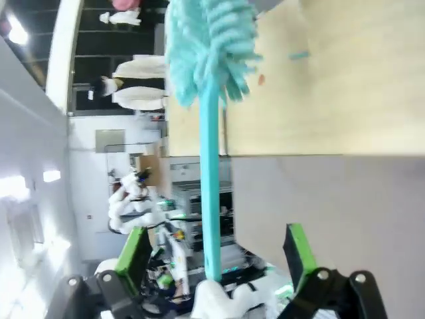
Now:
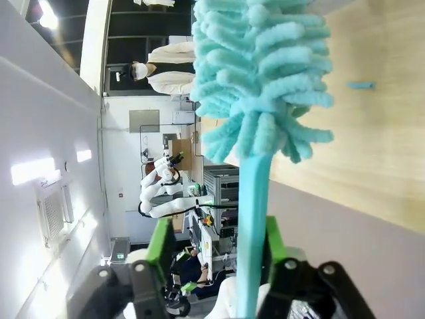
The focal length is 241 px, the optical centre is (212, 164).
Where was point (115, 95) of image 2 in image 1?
[81, 115]
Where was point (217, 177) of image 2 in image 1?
[186, 191]
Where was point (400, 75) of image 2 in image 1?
[321, 42]
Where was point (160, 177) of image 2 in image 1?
[128, 193]
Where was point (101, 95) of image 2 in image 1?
[67, 115]
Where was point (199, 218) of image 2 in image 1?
[170, 234]
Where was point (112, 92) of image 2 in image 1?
[78, 112]
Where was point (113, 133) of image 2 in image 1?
[79, 153]
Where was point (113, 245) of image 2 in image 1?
[84, 268]
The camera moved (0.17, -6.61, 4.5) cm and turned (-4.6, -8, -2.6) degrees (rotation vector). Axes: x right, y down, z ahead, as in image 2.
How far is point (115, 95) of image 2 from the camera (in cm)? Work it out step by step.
In image 1: (81, 115)
Lens distortion: too large to triangulate
Depth: about 611.6 cm
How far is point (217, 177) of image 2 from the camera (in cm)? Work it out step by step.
In image 1: (186, 191)
Lens distortion: small
Without the rotation = (186, 191) rotated by (4.6, 8, 2.6) degrees = (219, 171)
Parallax in y = 171 - 177 = -6 px, too small to triangulate
Depth: about 240.9 cm
